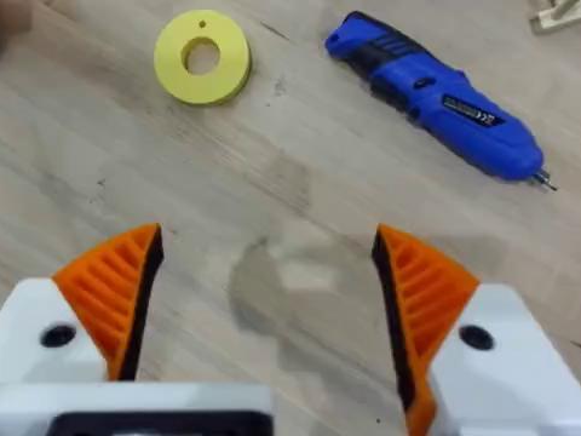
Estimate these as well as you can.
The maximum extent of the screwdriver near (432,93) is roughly 8.8 in.
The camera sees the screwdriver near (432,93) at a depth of 14.2 in.
